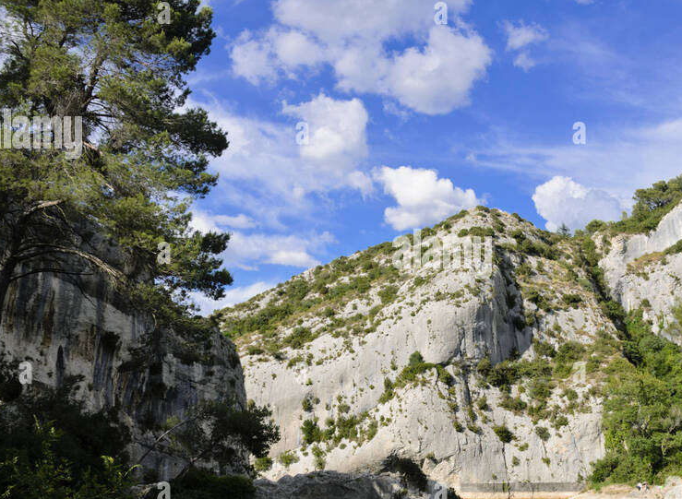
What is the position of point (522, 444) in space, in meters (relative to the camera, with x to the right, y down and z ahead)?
(22.40, 24.04, 70.87)

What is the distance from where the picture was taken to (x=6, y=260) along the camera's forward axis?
19.0 m

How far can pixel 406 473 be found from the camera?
31561mm

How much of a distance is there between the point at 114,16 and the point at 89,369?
14.2 meters

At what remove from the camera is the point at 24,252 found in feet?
70.5

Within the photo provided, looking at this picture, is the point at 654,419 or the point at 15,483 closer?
the point at 15,483

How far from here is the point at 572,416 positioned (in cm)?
7051

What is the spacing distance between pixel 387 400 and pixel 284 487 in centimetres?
4911

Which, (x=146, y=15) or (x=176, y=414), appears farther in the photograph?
(x=176, y=414)

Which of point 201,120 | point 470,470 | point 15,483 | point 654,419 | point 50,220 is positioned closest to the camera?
point 15,483

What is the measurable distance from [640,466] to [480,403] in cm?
2284

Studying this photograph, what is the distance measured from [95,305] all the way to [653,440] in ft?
173

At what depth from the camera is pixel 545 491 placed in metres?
66.3

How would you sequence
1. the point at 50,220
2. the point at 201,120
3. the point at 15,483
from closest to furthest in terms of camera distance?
1. the point at 15,483
2. the point at 50,220
3. the point at 201,120

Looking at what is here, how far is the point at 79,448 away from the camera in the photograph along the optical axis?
66.4 ft

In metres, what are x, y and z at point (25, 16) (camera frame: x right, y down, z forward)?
(-11.15, -8.34, 25.12)

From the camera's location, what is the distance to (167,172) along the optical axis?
21.6 meters

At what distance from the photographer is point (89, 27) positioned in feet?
81.6

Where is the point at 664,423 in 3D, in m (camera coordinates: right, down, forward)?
(32.88, 17.77, 56.51)

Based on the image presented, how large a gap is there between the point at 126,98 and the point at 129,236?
6.34 m

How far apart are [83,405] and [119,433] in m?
2.28

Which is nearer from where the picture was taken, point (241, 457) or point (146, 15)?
point (146, 15)

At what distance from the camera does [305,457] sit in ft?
258
